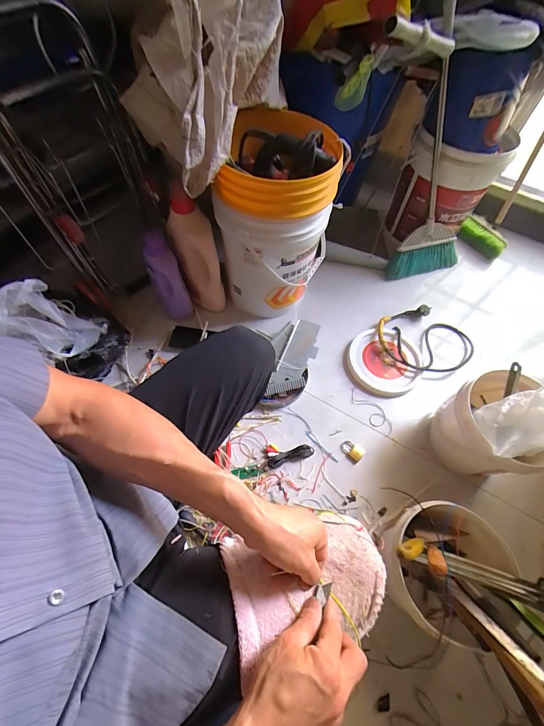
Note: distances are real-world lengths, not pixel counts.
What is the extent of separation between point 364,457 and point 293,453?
0.186 metres

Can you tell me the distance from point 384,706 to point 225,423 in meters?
0.620

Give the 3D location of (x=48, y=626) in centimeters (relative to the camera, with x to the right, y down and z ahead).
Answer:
(-16.3, 19.2, 22.8)

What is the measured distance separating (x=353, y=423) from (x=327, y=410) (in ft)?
0.261

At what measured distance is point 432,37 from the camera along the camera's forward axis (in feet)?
2.244

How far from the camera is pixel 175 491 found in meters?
0.359

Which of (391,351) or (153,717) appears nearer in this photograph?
(153,717)

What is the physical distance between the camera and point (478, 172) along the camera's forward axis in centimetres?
96.6

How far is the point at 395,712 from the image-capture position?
58.5cm

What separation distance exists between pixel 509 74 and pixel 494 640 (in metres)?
1.205

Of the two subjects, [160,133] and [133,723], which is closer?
[133,723]

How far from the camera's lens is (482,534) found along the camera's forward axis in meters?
0.666

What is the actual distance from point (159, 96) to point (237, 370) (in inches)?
18.61

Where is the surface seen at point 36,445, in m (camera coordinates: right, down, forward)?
(-0.201, 0.071, 0.270)

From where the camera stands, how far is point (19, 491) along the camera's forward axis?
23.8 centimetres

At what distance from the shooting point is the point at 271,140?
27.61 inches

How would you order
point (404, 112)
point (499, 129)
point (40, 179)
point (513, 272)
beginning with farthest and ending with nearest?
point (513, 272), point (404, 112), point (499, 129), point (40, 179)

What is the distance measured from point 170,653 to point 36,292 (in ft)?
2.386

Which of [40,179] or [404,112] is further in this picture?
[404,112]

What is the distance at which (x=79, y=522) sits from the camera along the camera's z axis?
278 millimetres

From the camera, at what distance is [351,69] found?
747 mm

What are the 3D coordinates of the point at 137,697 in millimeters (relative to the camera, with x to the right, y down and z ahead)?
(-128, 318, 297)

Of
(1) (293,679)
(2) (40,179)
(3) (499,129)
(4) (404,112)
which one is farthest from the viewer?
(4) (404,112)
